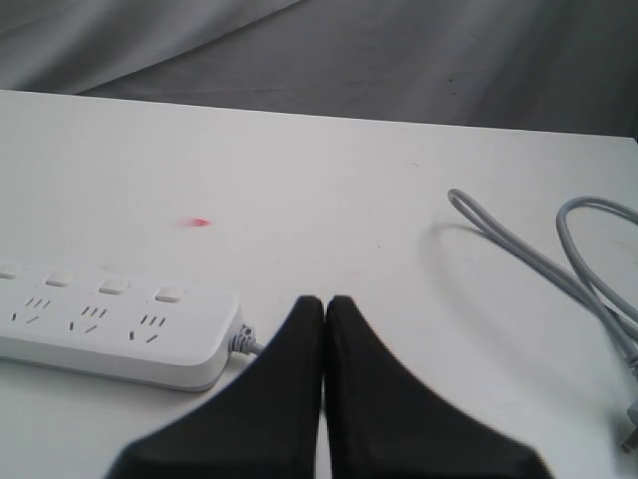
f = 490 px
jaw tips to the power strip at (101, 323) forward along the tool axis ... 18 cm
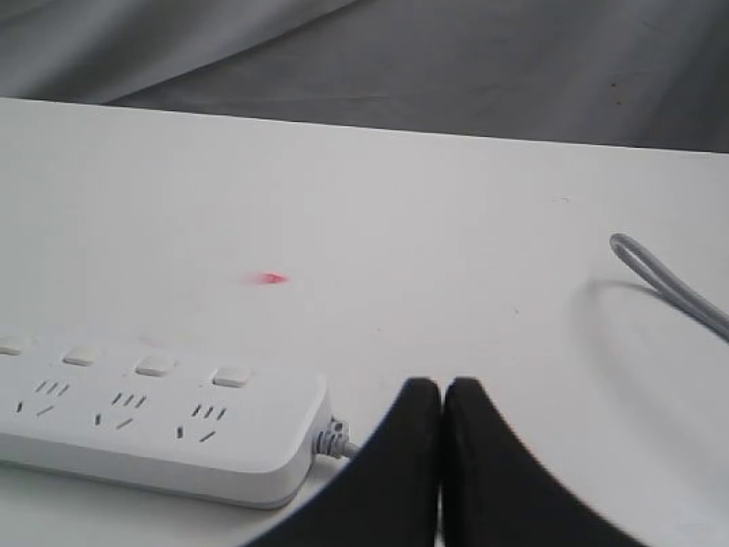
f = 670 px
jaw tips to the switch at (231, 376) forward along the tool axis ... 20 cm
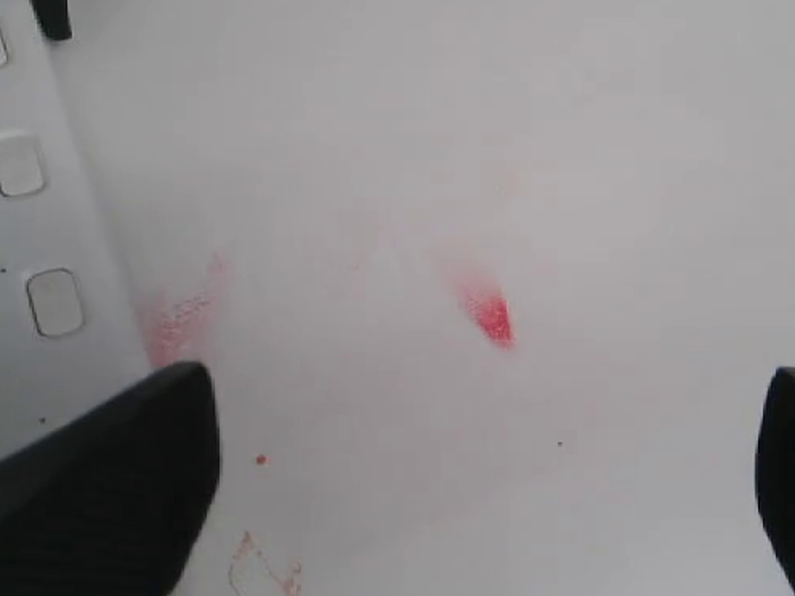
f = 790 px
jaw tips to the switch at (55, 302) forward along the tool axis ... 9 cm
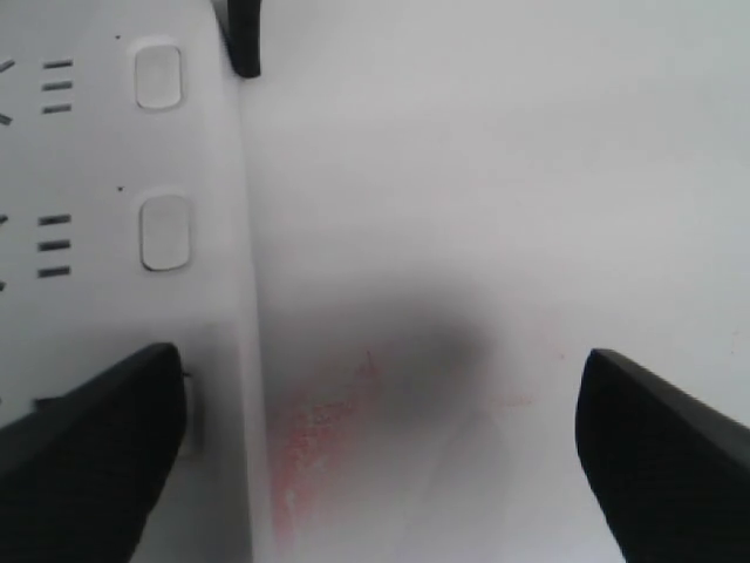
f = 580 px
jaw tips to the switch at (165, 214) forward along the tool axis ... 3 cm
